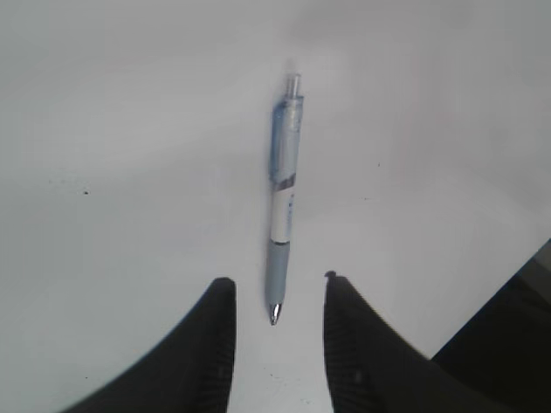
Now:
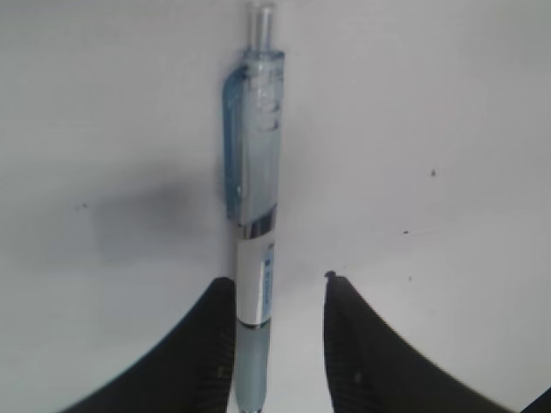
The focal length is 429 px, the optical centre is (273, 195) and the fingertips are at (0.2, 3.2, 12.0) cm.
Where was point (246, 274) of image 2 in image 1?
[278, 211]
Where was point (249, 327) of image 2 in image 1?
[277, 244]
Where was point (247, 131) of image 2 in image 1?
[283, 133]
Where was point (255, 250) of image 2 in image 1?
[283, 197]
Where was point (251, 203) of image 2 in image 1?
[282, 170]
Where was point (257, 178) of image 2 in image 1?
[286, 157]
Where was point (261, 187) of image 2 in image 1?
[288, 162]
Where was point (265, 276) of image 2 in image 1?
[288, 213]
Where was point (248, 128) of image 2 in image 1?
[284, 132]
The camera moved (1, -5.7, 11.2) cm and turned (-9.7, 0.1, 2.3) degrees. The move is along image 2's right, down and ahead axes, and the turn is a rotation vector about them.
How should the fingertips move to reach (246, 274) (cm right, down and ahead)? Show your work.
Match in image 1: (278, 211)
Lens distortion: small
Corrected for the turn = (278, 211) rotated by (9.7, -0.1, -2.3) degrees = (276, 138)
Parallax in y = 138 - 274 = -136 px
Pixels from centre = 138 - 195 = -57 px
Depth = (focal length * move down - pixels from centre * move ahead) / parallax = (429 * (-5.7) - (-57) * 11.2) / (-136) = (-2445.3 - (-638.4)) / (-136) = -1806.9 / (-136) = 13.3 cm
Right of the camera = (x - centre x) * depth / focal length = (246 - 273) * 13.3 / 429 = -0.8 cm
Down from the camera = (y - centre y) * depth / focal length = (274 - 195) * 13.3 / 429 = 2.4 cm
From the fingertips = (right, down, depth) - fingertips = (-0.8, 2.4, 13.3) - (0.2, 3.2, 12.0) = (-1.0, -0.8, 1.3) cm
Between the fingers? maybe
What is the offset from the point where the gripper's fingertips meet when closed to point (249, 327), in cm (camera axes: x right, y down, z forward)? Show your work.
Match in image 1: (277, 244)
Lens distortion: small
Corrected for the turn = (277, 244) rotated by (9.7, -0.1, -2.3) degrees = (277, 171)
Parallax in y = 171 - 327 = -156 px
Pixels from centre = 171 - 195 = -24 px
Depth = (focal length * move down - pixels from centre * move ahead) / parallax = (429 * (-5.7) - (-24) * 11.2) / (-156) = (-2445.3 - (-268.8)) / (-156) = -2176.5 / (-156) = 14.0 cm
Right of the camera = (x - centre x) * depth / focal length = (249 - 273) * 14.0 / 429 = -0.8 cm
Down from the camera = (y - centre y) * depth / focal length = (327 - 195) * 14.0 / 429 = 4.3 cm
From the fingertips = (right, down, depth) - fingertips = (-0.8, 4.3, 14.0) - (0.2, 3.2, 12.0) = (-1.0, 1.1, 2.0) cm
Between the fingers? maybe
